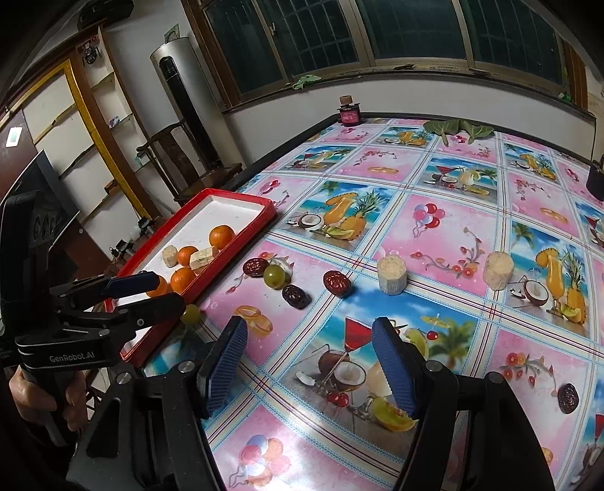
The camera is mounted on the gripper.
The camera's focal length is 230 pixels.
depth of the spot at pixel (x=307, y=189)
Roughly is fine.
Depth: 375 mm.

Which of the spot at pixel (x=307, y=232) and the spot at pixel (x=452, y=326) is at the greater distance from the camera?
My answer is the spot at pixel (x=307, y=232).

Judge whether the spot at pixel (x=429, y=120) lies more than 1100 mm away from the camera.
nope

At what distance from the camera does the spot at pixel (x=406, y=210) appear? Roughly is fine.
I'd estimate 270 mm.

